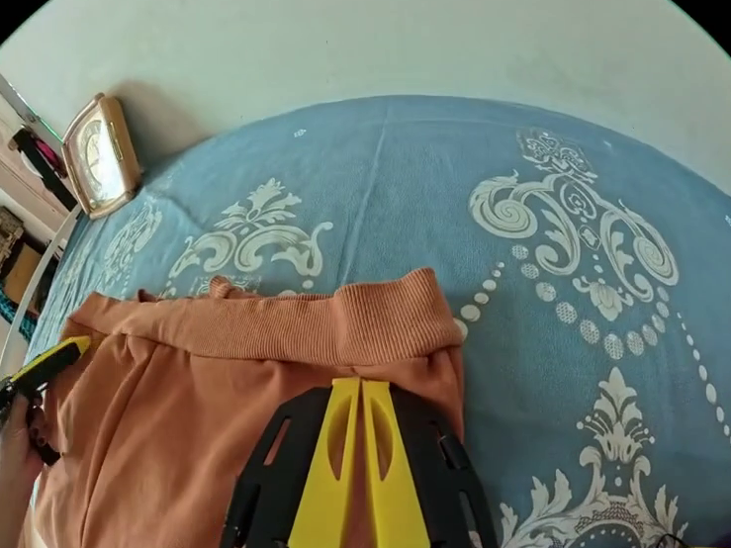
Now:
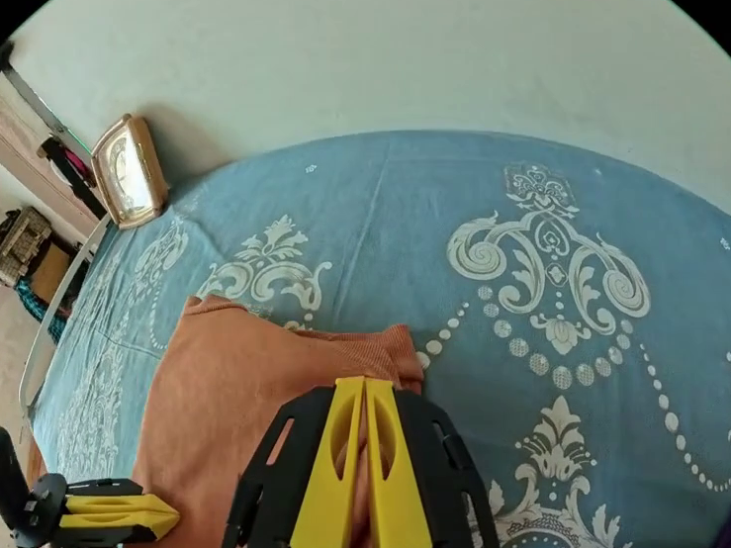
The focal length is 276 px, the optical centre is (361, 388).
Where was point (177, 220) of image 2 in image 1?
[150, 199]
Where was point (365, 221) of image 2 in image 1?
[369, 178]
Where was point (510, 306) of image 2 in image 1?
[550, 267]
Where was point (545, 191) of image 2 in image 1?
[561, 156]
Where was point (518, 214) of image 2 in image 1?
[539, 175]
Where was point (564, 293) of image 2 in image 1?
[600, 256]
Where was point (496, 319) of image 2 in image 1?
[537, 281]
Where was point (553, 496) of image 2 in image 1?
[618, 481]
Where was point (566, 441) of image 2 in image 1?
[625, 418]
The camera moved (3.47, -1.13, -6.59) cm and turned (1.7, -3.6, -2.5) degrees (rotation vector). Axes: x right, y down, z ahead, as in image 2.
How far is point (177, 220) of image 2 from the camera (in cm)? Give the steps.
Match in image 1: (150, 199)
Lens distortion: too large to triangulate
Depth: about 60.3 cm
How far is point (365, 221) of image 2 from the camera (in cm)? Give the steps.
Match in image 1: (369, 178)
Lens distortion: too large to triangulate
Depth: about 37.4 cm
